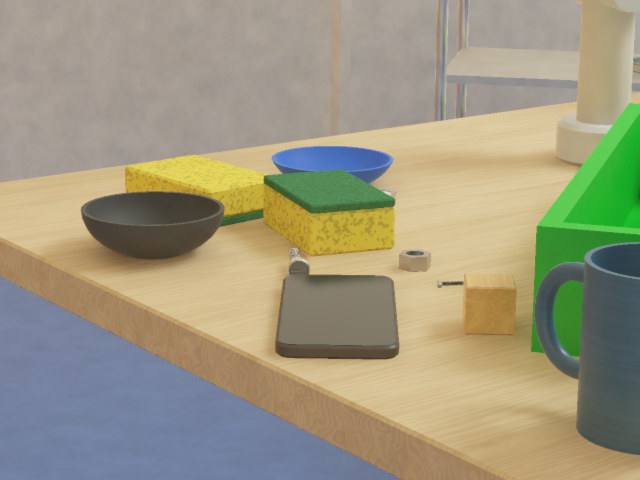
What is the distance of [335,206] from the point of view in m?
1.208

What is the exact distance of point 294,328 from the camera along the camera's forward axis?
1031 millimetres

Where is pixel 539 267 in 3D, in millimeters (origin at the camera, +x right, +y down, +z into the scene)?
(125, 16, 1007)

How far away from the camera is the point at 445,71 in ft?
9.592

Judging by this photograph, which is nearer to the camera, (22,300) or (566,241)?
(566,241)

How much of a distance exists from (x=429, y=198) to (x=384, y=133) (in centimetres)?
25.2

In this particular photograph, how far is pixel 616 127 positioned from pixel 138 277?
0.368m

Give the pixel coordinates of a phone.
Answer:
(337, 317)

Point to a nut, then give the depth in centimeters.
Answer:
(414, 260), 117.6 centimeters

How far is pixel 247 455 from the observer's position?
297.5cm

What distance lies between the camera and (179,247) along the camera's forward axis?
118.5 cm

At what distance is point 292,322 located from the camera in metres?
1.042

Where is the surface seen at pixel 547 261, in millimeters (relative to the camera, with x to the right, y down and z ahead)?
(129, 12, 1005)

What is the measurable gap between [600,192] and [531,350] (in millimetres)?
176

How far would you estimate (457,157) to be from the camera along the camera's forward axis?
1525 mm

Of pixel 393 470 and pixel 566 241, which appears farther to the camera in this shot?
pixel 566 241

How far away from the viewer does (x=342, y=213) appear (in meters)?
1.212

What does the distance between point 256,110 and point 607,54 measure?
9.391 ft

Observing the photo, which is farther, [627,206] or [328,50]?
[328,50]
